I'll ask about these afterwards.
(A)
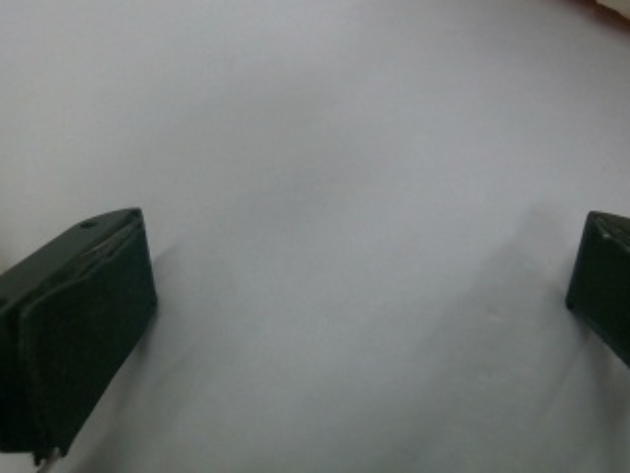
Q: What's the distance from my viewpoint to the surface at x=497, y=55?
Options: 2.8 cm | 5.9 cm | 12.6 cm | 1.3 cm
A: 12.6 cm
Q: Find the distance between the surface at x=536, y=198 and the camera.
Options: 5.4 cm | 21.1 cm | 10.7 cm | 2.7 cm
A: 10.7 cm
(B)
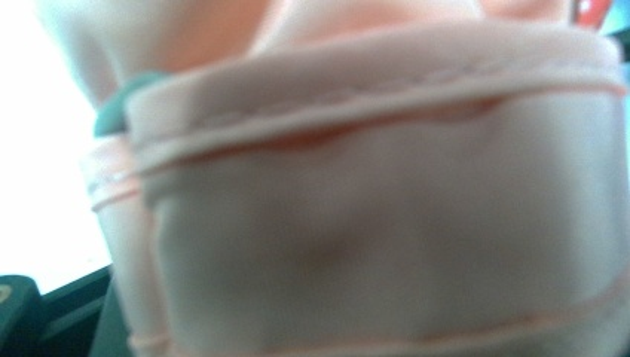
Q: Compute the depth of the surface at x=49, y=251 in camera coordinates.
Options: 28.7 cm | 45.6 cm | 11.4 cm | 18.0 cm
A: 18.0 cm
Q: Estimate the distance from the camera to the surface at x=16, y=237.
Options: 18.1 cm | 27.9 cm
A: 18.1 cm
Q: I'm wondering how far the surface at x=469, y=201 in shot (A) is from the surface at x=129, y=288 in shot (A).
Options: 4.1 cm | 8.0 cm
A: 8.0 cm
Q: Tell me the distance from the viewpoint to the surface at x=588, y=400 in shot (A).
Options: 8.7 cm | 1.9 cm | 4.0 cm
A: 8.7 cm
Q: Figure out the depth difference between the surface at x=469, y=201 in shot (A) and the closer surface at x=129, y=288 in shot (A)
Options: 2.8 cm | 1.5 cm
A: 2.8 cm
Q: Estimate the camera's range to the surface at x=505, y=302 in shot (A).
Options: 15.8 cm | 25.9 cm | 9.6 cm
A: 9.6 cm
